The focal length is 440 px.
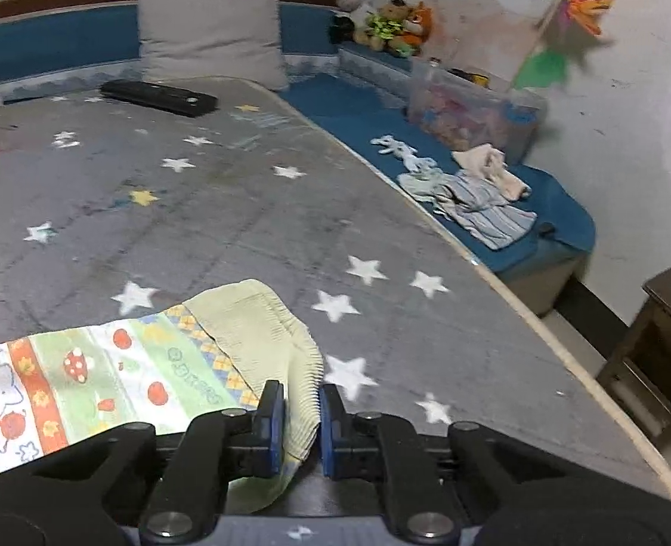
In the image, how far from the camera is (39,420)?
13.6cm

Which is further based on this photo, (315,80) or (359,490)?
(315,80)

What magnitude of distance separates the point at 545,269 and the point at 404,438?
113.0 cm

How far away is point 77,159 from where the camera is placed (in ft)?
1.048

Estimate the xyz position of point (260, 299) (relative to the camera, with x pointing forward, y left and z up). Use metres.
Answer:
(0.205, 0.035, -0.012)

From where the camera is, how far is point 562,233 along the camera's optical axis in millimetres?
1044

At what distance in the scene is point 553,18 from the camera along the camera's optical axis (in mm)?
1017

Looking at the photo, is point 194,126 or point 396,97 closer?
point 194,126

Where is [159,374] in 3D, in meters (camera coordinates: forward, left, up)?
(0.165, 0.070, -0.041)

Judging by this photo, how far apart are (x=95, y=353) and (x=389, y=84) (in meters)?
1.668

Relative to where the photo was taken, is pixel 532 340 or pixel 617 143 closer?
pixel 532 340

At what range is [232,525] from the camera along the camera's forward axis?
5.4 centimetres

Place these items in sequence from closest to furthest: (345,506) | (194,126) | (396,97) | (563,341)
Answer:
(345,506) → (194,126) → (563,341) → (396,97)

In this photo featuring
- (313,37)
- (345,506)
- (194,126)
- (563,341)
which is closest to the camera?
(345,506)

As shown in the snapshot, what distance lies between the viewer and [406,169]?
1155 millimetres

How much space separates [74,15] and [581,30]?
70.19 inches

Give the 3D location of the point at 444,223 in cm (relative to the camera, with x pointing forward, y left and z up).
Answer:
(98.5, -24.8, 11.3)

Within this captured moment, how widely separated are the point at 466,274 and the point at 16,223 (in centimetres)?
29.6

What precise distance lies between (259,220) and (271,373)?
0.434 feet

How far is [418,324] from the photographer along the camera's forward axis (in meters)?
0.227

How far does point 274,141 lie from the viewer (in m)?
0.398

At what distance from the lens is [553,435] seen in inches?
7.10

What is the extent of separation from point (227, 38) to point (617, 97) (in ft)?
4.651
